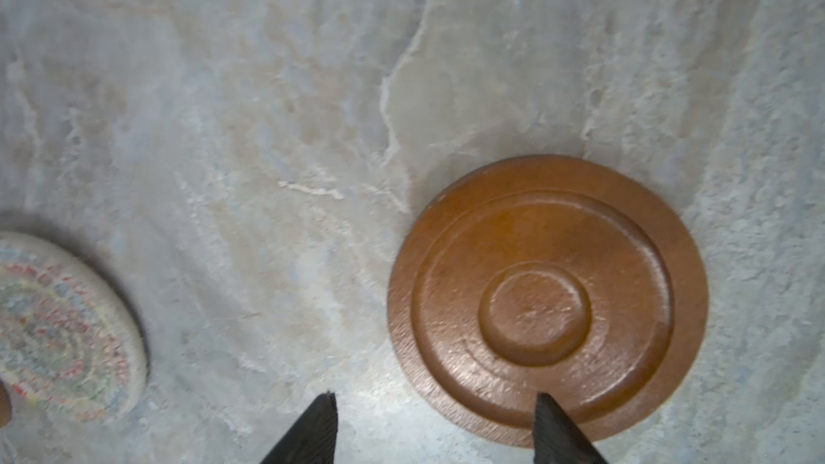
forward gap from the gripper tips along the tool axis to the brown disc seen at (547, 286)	3.6 cm
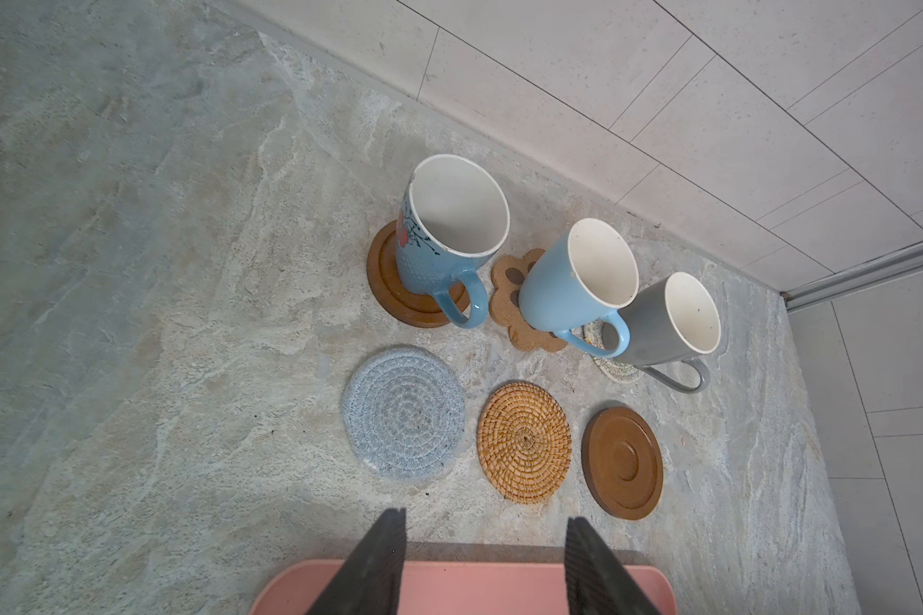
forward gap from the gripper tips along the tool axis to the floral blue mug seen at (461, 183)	25.1 cm
